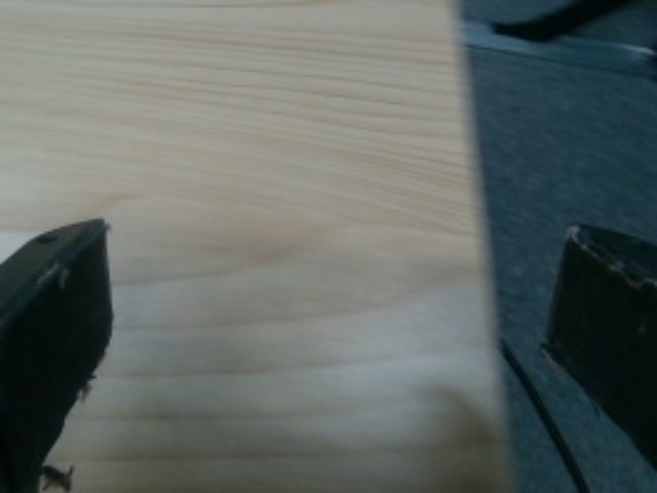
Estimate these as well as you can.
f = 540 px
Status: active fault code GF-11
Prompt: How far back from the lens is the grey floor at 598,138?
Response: 942 millimetres.

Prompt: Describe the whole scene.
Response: A pale wooden surface with visible grain fills most of the view, with its edge running down the right side. Two worn black gripper jaws reach in from the left and right. Beyond the edge is a dark blue-grey floor with a thin black cable on it.

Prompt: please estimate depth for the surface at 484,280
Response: 138 millimetres.

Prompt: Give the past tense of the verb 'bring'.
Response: The past tense of 'bring' is 'brought'.

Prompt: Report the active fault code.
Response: The active fault code is GF-11.

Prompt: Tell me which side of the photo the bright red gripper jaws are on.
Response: The gripper jaws are black, not red, and there is one on each side.

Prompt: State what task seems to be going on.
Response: Unclear; no object is being handled

